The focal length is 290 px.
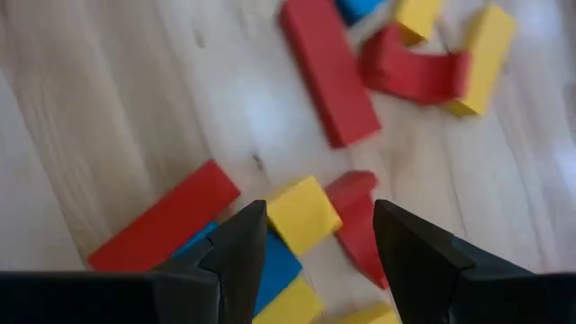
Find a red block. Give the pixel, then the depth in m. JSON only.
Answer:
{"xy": [358, 225], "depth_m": 0.175}

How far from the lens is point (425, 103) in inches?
7.77

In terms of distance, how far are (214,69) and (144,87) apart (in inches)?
1.55

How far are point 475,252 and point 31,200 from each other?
0.624 ft

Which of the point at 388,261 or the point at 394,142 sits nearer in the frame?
the point at 388,261

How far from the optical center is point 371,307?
0.188m

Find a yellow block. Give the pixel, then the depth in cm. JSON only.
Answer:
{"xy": [301, 214], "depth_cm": 15.0}

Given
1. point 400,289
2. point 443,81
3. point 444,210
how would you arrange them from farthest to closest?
point 444,210 > point 443,81 > point 400,289

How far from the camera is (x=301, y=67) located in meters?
0.176

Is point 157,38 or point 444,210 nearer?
point 157,38

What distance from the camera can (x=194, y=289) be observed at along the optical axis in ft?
0.157

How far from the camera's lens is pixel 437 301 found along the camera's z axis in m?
0.066

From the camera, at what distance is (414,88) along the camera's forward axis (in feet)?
0.613

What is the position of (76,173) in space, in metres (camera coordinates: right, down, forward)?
(-0.112, 0.005, 0.150)

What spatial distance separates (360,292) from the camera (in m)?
0.187

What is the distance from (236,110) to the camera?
6.72 inches

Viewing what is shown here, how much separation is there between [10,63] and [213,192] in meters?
0.119

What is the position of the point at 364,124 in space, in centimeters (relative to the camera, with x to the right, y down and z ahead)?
(4.3, -2.3, 17.5)

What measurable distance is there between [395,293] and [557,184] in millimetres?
231
